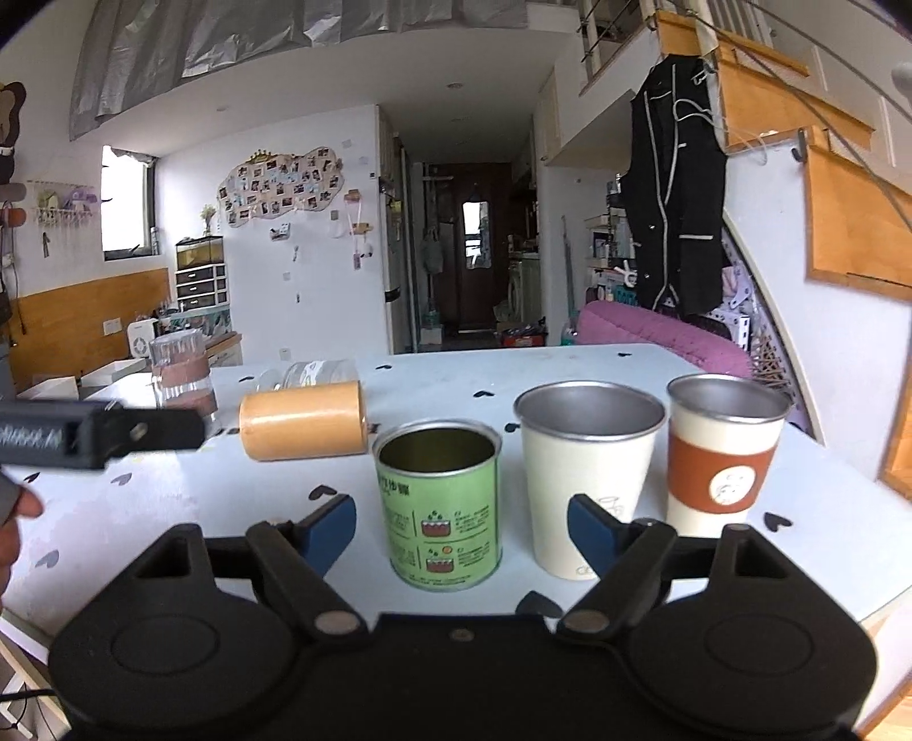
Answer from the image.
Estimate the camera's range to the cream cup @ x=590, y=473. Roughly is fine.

Close to 19cm.

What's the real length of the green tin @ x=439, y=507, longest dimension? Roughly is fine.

around 10cm

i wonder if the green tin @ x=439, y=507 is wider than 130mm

No.

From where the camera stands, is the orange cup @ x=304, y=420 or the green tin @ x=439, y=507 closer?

Closer: the green tin

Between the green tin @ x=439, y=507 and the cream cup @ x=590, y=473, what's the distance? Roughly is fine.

Straight line: 8cm.

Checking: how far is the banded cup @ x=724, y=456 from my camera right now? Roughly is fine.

Roughly 20cm.

